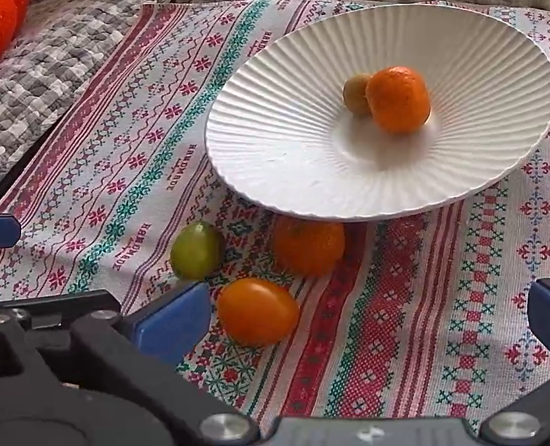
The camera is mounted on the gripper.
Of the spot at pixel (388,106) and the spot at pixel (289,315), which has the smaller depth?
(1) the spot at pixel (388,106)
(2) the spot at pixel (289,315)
2

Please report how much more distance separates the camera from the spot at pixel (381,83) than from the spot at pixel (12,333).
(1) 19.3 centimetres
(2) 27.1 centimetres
1

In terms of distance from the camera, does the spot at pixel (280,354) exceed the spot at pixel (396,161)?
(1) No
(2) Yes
1

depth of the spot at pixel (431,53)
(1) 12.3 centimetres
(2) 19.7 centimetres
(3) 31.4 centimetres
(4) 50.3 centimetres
3

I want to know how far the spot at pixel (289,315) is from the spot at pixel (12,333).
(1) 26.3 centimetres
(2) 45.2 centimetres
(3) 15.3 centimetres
3

